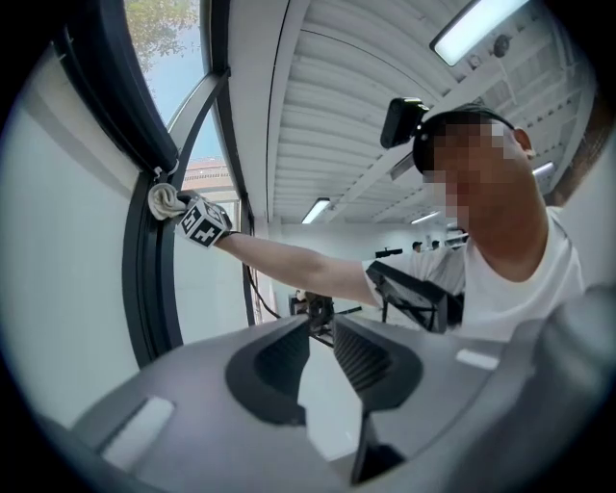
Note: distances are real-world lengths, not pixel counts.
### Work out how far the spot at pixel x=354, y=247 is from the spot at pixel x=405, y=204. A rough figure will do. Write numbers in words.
Five feet

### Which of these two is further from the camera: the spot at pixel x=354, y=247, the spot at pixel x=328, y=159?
The spot at pixel x=354, y=247

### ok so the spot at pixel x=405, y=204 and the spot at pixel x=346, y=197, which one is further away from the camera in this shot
The spot at pixel x=405, y=204

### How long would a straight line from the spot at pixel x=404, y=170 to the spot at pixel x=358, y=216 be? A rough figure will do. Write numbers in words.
Seven feet

